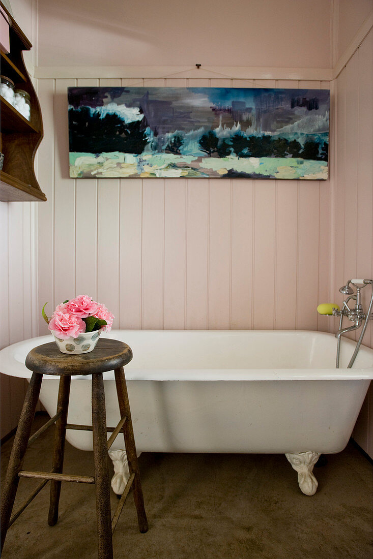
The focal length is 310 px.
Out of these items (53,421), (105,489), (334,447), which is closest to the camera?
(105,489)

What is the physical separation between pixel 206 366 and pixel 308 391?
2.45ft

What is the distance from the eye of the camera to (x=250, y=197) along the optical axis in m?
2.03

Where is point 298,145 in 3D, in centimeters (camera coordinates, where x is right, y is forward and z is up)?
(72, 199, 85)

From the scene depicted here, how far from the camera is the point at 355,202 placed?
1.76 meters

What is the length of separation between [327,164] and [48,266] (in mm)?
1926

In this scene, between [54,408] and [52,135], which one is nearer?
[54,408]

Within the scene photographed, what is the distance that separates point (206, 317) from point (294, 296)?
0.59 metres

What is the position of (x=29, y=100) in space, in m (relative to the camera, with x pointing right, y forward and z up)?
(-0.83, 1.66, 0.95)

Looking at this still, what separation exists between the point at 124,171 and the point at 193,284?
0.85 meters

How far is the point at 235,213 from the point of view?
6.68 ft

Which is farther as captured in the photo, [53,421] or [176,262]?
[176,262]

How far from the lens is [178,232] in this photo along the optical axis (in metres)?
2.04

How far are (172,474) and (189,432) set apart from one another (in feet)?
1.10

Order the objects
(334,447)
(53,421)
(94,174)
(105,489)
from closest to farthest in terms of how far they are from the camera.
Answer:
(105,489) < (53,421) < (334,447) < (94,174)

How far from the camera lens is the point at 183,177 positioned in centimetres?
200

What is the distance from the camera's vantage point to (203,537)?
3.68ft

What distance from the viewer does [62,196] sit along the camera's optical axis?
80.2 inches

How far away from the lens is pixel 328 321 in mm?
2045

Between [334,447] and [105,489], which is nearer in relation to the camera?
[105,489]

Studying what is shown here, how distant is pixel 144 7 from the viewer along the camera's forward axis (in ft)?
6.54

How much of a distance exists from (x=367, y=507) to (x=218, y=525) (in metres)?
0.62

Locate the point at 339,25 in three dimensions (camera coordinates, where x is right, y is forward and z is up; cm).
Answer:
(96, 196, 160)
